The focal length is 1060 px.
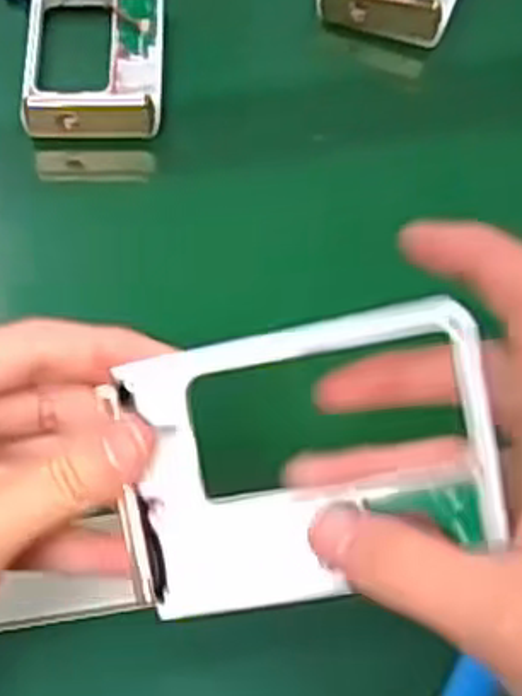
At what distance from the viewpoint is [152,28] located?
0.576 m

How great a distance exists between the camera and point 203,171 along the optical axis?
0.553 metres

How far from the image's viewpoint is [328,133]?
0.551m

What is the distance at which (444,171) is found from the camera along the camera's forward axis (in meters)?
0.543

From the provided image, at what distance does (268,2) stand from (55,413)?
1.155 feet

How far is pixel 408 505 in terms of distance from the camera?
0.275m

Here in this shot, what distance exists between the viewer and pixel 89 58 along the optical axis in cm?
57.6

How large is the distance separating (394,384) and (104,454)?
0.303ft

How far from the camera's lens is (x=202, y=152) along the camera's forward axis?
553 mm

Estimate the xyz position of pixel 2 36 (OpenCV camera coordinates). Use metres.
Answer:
(-0.138, -0.162, 0.593)

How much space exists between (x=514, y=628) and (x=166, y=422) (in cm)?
10.7

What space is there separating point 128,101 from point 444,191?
15.9 cm

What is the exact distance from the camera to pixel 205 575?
27.9 cm

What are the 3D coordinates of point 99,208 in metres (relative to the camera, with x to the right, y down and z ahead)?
(-0.083, -0.069, 0.558)

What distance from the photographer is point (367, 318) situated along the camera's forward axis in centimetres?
28.3

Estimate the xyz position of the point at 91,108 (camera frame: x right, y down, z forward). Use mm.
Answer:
(-83, -114, 539)
